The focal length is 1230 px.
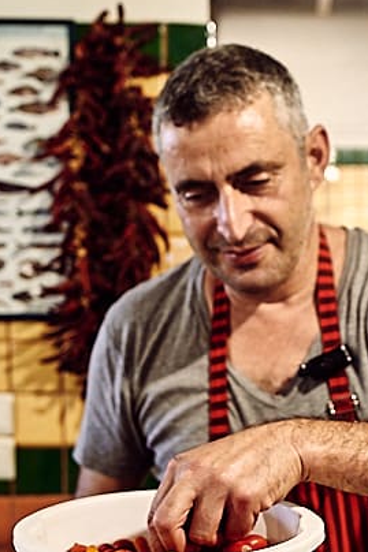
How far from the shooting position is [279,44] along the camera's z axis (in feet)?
20.8

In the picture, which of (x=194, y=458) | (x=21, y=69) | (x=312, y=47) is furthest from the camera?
(x=312, y=47)

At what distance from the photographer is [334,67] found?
641 centimetres

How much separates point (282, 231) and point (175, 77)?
320 mm

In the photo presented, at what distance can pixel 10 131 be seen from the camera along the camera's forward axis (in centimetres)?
311

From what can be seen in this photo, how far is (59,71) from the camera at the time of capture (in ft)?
10.1

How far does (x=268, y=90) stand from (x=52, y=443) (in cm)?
135

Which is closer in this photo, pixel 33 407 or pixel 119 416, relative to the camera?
pixel 119 416

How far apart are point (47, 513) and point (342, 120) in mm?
5125

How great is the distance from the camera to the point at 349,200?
6.71 m

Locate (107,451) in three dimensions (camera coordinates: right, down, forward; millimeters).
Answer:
(-143, 329, 2306)

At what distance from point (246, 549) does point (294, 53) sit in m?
5.18

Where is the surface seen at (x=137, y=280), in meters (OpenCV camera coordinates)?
(-0.11, 0.01, 3.03)

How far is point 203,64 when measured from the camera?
81.7 inches

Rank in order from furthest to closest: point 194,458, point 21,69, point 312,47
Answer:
point 312,47
point 21,69
point 194,458

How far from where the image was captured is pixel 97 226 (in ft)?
10.0

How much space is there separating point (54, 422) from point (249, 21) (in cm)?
365

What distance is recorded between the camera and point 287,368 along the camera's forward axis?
2160 millimetres

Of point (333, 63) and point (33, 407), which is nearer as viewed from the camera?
point (33, 407)

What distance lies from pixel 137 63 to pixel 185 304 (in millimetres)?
958

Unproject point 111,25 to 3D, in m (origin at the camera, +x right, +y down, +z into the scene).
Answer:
(-0.17, -0.61, 3.04)

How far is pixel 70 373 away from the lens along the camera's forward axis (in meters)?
3.08

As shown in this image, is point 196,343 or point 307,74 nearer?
point 196,343
